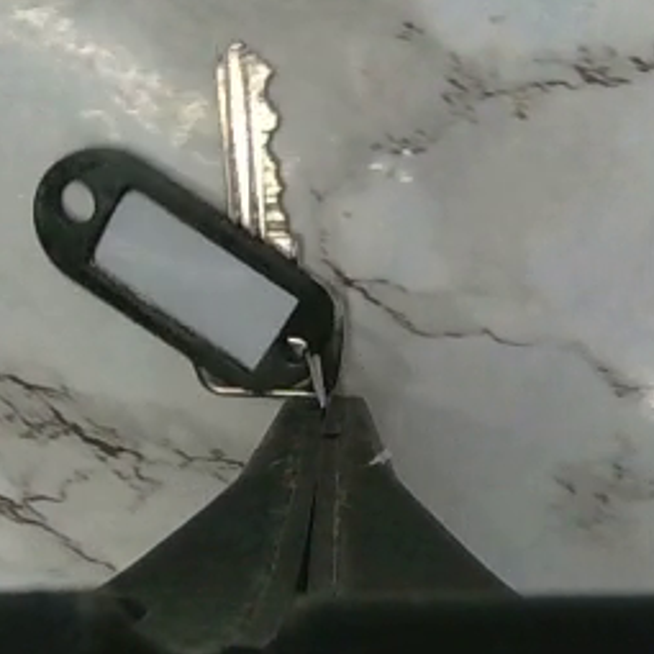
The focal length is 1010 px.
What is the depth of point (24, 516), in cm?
17.1
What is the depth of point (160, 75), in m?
0.143
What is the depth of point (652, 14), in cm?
13.3
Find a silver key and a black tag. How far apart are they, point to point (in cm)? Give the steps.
Silver key: at (247, 137), depth ≈ 14.5 cm
Black tag: at (185, 278), depth ≈ 15.1 cm
Offset across the image ≈ 2.2 cm
Depth offset = 15.1 - 14.5 = 0.6 cm
Straight-line distance = √(offset across the image² + depth offset²) = √(2.2² + 0.6²) = 2.3 cm
